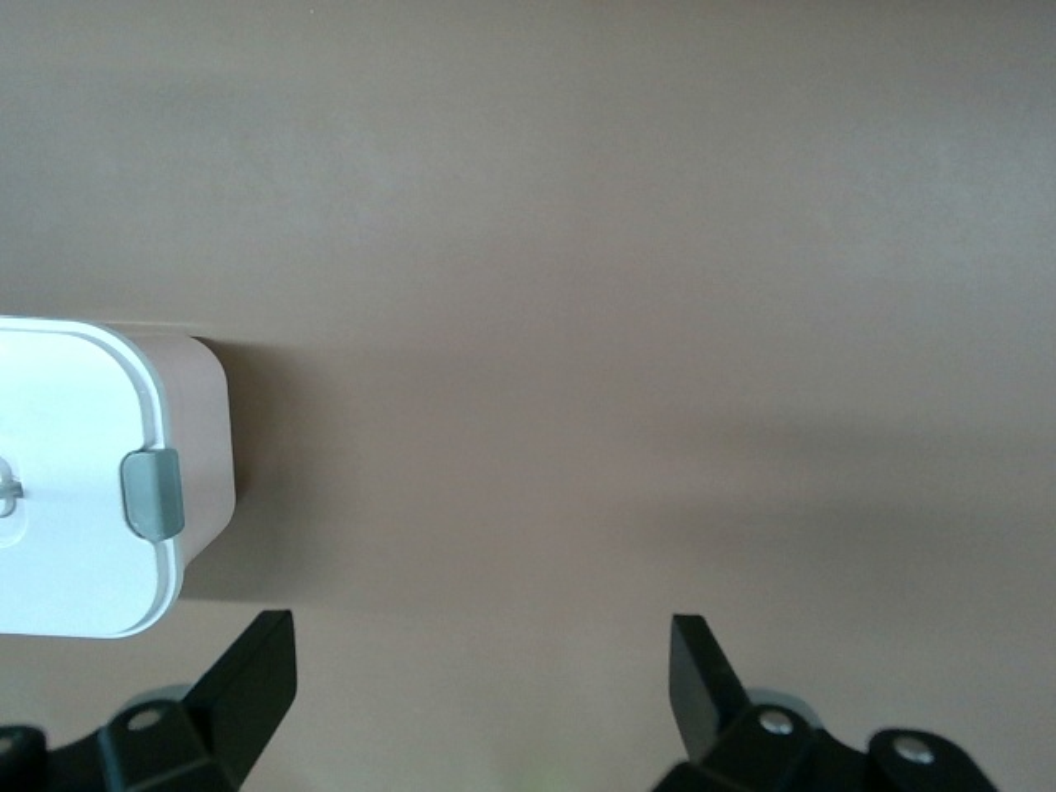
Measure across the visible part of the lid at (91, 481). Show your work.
Actual size ≈ 22.7 cm
Endpoints: (91, 325), (91, 636)
Apparent size = 636 − 325 = 311 px
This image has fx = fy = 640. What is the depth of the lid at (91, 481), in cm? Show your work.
Depth = focal length × actual size ÷ apparent size = 640 × 22.7 ÷ 311 = 46.7 cm
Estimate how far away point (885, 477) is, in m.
0.559
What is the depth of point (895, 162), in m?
0.510
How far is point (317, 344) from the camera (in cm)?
56.8
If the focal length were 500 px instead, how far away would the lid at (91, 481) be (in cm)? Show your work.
Depth = focal length × actual size ÷ apparent size = 500 × 22.7 ÷ 311 = 36.5 cm
